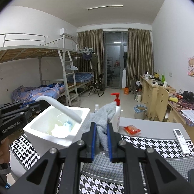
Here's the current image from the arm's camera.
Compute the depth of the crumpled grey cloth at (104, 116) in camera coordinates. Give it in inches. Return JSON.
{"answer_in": 5}

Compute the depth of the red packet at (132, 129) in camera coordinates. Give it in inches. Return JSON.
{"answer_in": 16}

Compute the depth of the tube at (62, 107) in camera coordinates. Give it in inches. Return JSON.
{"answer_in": 7}

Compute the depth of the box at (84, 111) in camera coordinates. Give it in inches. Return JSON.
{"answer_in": 12}

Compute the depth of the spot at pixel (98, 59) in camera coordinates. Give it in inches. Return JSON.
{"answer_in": 146}

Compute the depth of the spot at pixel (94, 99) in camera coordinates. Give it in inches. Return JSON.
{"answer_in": 114}

